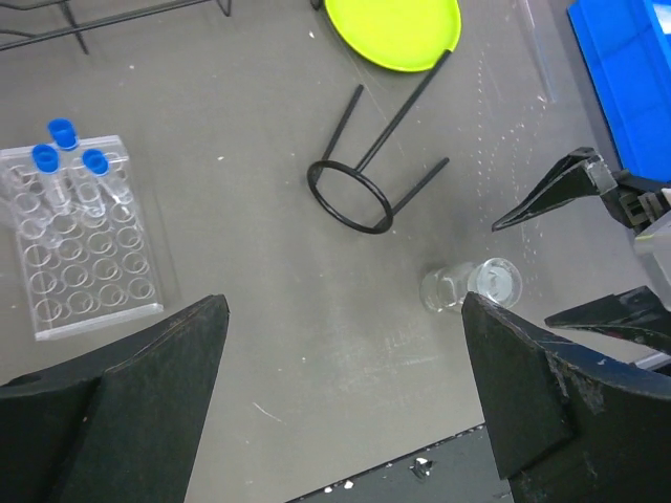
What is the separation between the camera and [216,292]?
33.1 cm

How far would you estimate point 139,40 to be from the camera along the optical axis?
35.1 centimetres

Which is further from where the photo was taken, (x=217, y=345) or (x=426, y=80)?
(x=426, y=80)

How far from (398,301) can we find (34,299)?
281 millimetres

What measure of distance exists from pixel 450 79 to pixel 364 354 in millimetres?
305

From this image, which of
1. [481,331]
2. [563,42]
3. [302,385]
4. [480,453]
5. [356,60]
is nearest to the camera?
[481,331]

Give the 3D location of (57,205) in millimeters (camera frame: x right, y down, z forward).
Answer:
(-203, -33, 290)

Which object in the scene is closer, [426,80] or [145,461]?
[145,461]

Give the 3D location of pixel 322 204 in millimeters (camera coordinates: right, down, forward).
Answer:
(-16, -42, 365)

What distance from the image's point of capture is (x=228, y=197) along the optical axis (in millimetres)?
348

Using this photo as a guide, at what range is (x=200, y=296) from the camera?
1.072 feet

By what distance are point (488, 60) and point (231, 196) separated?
1.084 ft

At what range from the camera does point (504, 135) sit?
1.466 feet

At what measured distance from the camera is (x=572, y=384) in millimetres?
76

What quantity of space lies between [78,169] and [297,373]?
0.219 meters

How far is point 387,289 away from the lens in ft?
1.225

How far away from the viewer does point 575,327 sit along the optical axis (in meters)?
0.318
